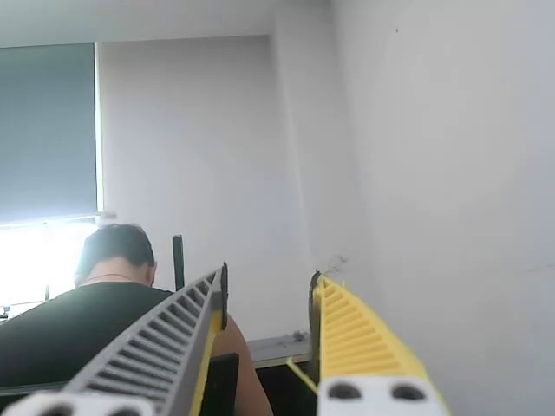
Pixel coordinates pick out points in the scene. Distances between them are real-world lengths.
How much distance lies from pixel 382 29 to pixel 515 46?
24.88 inches

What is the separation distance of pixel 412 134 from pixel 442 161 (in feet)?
0.586

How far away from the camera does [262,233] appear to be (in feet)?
6.064

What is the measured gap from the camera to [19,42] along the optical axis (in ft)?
6.104

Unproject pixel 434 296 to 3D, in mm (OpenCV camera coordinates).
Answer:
(513, 289, 1217)

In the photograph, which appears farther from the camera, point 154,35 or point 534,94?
point 154,35

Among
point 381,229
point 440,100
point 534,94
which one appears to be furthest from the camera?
point 381,229

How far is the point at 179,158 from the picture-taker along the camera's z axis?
187.8 cm

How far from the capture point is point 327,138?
5.725ft

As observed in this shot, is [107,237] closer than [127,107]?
Yes

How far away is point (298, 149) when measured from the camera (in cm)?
174.4

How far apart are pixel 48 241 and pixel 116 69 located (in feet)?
2.876

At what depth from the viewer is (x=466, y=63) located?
0.981 m

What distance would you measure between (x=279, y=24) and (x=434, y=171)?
1073 mm

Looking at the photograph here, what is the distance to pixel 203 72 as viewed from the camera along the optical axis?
1.936 m

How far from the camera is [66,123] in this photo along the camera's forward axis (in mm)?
1889

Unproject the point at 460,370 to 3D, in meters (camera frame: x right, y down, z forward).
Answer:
(0.544, 0.473, 1.116)

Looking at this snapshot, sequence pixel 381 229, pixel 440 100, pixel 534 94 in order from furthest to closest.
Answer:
pixel 381 229, pixel 440 100, pixel 534 94

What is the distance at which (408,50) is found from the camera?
1.229 meters

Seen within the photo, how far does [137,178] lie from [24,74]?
76.1 centimetres

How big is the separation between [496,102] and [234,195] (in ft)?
3.918

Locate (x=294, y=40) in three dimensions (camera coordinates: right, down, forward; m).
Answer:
(0.125, -0.743, 1.807)
